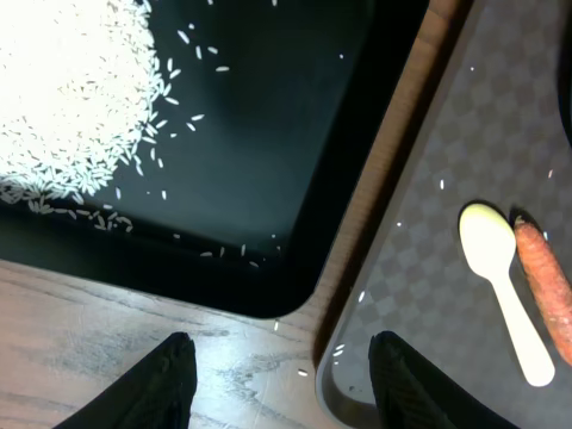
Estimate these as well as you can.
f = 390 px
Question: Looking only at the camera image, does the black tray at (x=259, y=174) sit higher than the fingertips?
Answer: yes

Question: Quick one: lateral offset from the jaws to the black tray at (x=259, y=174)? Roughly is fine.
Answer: left 1 centimeter

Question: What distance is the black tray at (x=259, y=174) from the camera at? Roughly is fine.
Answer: 21 centimeters

